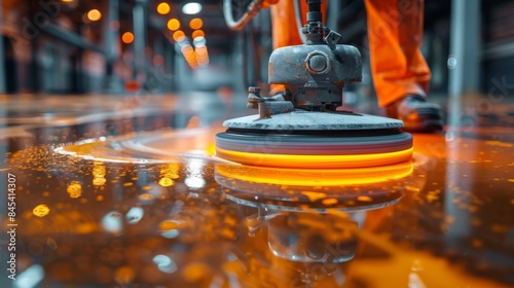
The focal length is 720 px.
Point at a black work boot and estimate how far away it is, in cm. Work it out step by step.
Location: (416, 113)
Opposite edges: (387, 106), (442, 121)
Apparent size = sqrt((442 - 387)^2 + (121 - 106)^2) = 57 px
True size ≈ 20.0 cm
Distance from the camera = focal length * true size / apparent size = 720 * 20.0 / 57 = 252.6 cm
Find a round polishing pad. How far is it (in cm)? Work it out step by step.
Location: (315, 140)
Opposite edges: (216, 140), (411, 140)
Apparent size = 411 - 216 = 195 px
True size ≈ 47.4 cm
Distance from the camera = focal length * true size / apparent size = 720 * 47.4 / 195 = 175.0 cm
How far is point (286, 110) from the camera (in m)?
1.839
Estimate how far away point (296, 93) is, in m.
1.887
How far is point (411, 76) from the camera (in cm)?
261.6
